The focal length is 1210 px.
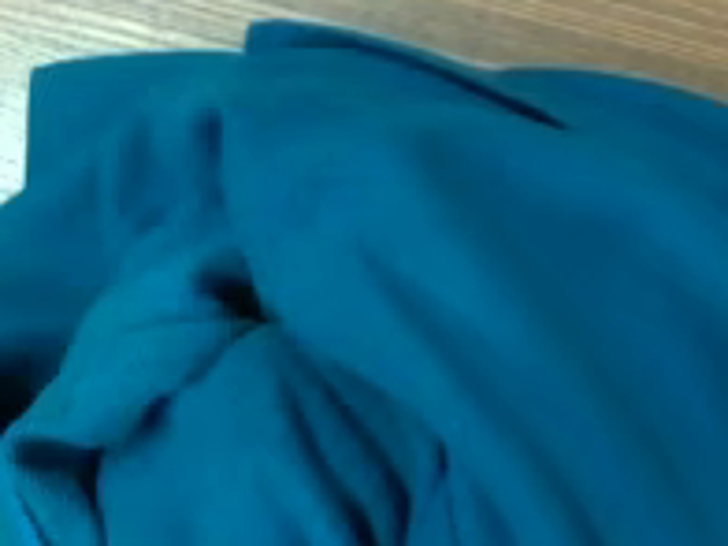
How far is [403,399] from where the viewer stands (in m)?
0.26

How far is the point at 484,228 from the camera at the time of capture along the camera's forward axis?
0.27 metres

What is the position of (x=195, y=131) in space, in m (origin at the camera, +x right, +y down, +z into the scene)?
(-0.039, -0.033, 0.290)

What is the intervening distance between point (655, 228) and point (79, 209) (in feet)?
0.45

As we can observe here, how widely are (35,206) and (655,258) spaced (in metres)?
0.15

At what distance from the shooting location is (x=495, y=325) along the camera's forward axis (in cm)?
26.2

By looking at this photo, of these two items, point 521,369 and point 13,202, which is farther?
point 13,202

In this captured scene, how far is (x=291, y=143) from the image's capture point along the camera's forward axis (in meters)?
0.28

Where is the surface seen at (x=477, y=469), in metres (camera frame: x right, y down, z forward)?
(0.025, 0.042, 0.254)

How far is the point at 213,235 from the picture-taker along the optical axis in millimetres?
280

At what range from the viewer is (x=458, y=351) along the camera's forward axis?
26.1 centimetres

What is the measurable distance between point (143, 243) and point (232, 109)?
0.04 m

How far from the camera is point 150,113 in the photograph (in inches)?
11.75

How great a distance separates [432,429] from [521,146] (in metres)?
0.07

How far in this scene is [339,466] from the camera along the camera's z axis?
0.848 ft

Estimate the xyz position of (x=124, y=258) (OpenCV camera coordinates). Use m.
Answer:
(-0.056, -0.003, 0.292)

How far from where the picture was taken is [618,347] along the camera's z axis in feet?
0.89

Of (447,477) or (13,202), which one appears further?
(13,202)

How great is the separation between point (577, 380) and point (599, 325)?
1.7 cm

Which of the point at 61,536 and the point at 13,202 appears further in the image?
the point at 13,202
